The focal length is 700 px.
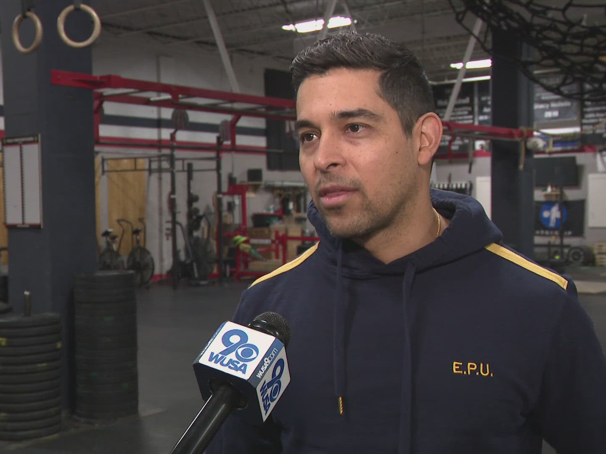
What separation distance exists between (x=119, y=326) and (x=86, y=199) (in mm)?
882

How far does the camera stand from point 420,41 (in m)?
13.1

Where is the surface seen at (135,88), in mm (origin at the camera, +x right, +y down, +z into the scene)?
(-1169, -967, 4935)

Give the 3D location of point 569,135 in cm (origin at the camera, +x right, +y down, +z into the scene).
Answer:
(382, -132, 997)

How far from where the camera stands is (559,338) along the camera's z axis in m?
1.11

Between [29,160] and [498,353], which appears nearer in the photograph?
[498,353]

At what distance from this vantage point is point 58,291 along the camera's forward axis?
4.49 meters

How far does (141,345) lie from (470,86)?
436 inches

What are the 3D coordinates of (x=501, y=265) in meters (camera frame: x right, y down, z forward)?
(0.34, 0.07, 1.19)

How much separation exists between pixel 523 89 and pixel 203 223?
268 inches

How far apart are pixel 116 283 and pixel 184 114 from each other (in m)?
5.44

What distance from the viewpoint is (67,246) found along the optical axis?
4.55 m

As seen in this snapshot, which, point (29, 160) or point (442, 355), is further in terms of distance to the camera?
point (29, 160)

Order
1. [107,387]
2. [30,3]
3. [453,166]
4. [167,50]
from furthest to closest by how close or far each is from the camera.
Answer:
[453,166]
[167,50]
[107,387]
[30,3]

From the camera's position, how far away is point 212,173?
13772mm

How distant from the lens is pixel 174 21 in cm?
1164

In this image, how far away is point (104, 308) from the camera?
439 centimetres

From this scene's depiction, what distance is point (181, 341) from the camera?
691 cm

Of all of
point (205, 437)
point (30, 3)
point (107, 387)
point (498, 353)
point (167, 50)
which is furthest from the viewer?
point (167, 50)

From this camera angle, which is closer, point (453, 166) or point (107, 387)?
point (107, 387)

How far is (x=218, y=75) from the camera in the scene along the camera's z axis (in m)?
14.0

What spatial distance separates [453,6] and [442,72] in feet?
40.9

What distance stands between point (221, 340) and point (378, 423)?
0.38m
